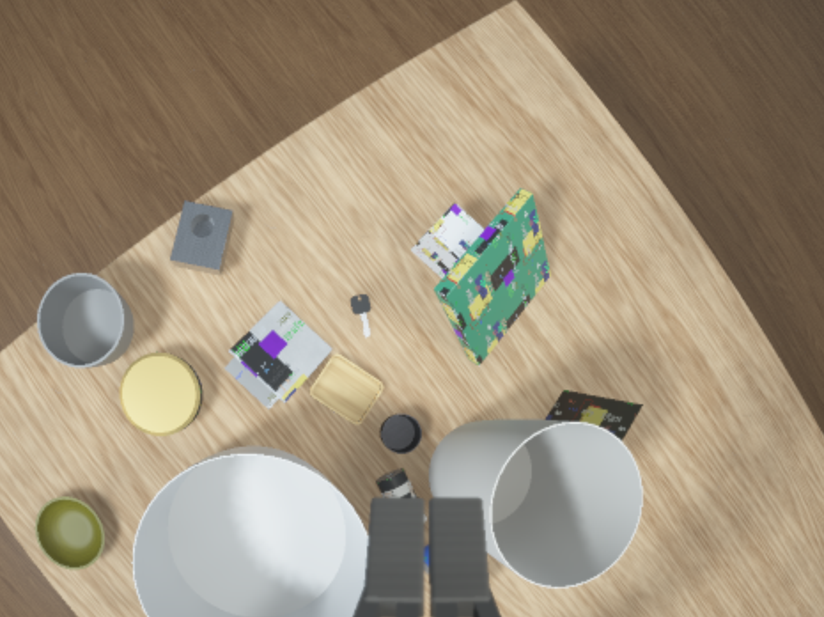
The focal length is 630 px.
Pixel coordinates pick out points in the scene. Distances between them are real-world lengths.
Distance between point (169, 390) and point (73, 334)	13 cm
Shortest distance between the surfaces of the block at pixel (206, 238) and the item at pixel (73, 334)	6 cm
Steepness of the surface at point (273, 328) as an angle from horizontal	27 deg
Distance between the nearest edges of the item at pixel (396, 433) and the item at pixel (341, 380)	2 cm
